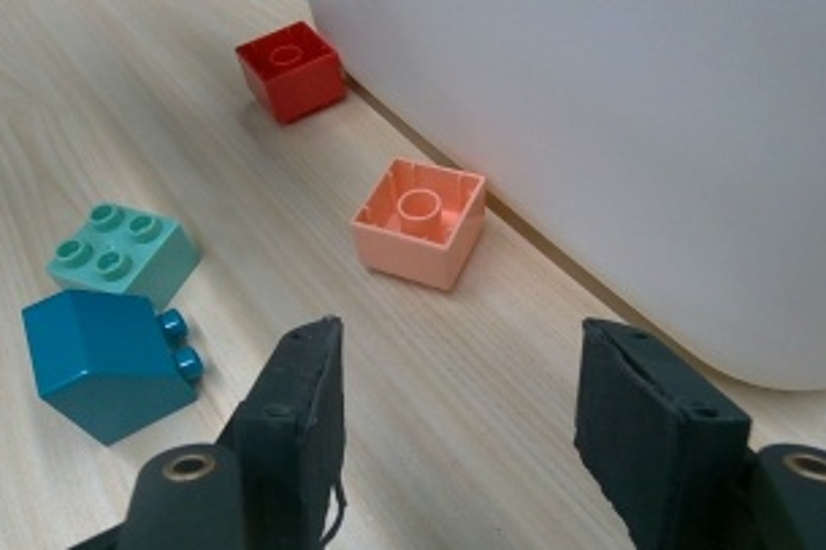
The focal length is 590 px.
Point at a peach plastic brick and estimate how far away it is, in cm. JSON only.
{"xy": [418, 223], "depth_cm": 17.5}
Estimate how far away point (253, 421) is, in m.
0.071
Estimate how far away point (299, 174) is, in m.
0.223
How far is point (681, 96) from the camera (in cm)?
11.0
